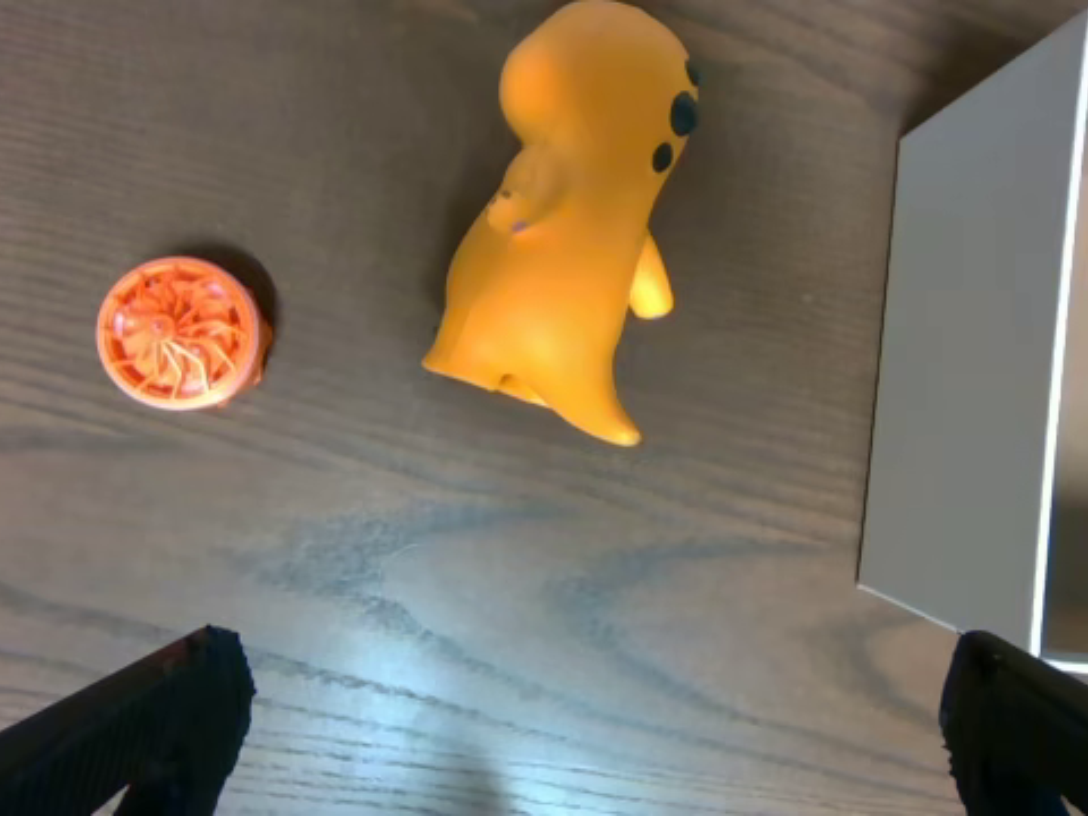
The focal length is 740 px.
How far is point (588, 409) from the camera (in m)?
0.229
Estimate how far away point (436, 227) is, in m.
0.281
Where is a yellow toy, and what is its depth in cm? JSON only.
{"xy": [558, 259], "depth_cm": 22.0}
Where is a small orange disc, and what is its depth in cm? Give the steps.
Position in the image: (184, 336)
Opposite edges: (183, 257), (183, 409)
Size in pixels = 409 - 257 = 152 px
Actual size: about 5.1 cm
Depth = focal length * actual size / size in pixels = 740 * 5.1 / 152 = 24.8 cm
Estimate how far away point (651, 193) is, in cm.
23.8
